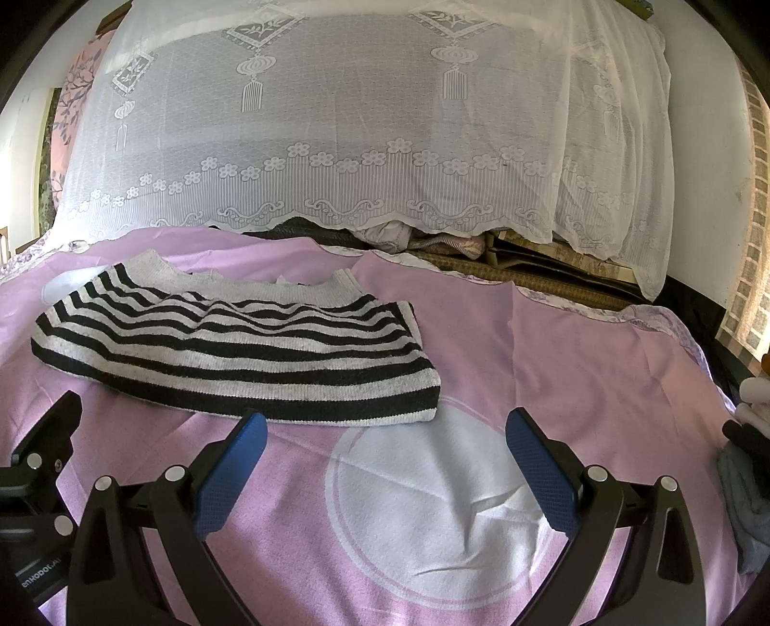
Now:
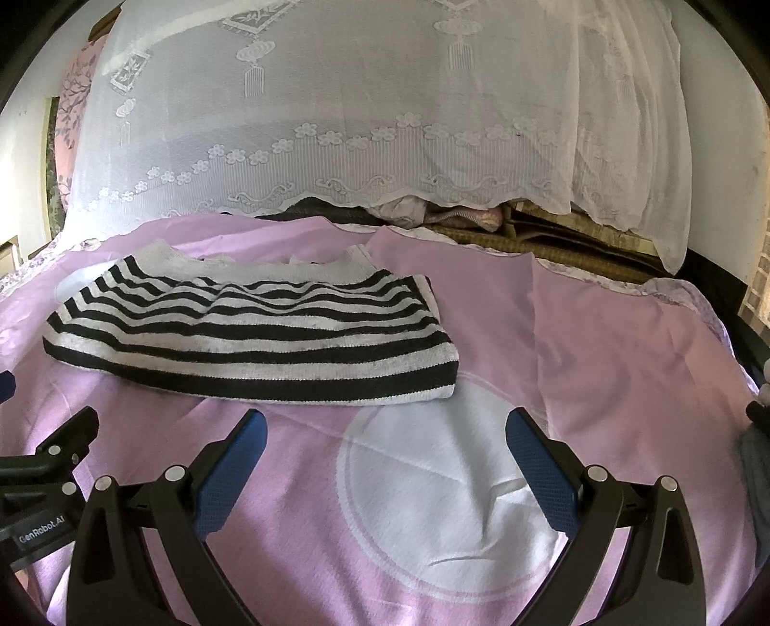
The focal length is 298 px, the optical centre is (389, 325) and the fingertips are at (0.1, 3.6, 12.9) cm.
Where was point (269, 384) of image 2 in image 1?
[259, 402]
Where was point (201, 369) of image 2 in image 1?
[192, 384]
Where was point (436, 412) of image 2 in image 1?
[419, 434]
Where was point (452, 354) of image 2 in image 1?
[434, 379]
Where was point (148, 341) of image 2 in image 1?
[139, 353]
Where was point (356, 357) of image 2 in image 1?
[343, 379]
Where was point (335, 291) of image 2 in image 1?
[322, 314]
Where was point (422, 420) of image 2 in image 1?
[405, 441]
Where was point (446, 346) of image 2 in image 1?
[429, 371]
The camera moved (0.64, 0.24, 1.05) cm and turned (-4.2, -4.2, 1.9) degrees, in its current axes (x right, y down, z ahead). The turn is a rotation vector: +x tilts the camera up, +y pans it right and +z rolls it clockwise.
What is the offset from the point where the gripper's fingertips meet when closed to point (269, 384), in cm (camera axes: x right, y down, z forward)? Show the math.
Match in image 1: (259, 402)
Lens distortion: too large to triangulate
Depth by eye: about 18.6 cm
Right of the camera: about -8.0 cm
Down from the camera: about 3.9 cm
From the fingertips = (right, down, depth) - fingertips = (-8.0, 3.9, 18.6) - (0.1, 3.6, 12.9) = (-8.1, 0.3, 5.7) cm
Between the fingers? no
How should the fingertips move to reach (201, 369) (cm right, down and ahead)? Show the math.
Match in image 1: (192, 384)
Lens distortion: too large to triangulate
Depth by eye: about 17.9 cm
Right of the camera: about -13.3 cm
Down from the camera: about 3.1 cm
From the fingertips = (right, down, depth) - fingertips = (-13.3, 3.1, 17.9) - (0.1, 3.6, 12.9) = (-13.4, -0.5, 5.0) cm
Between the fingers? no
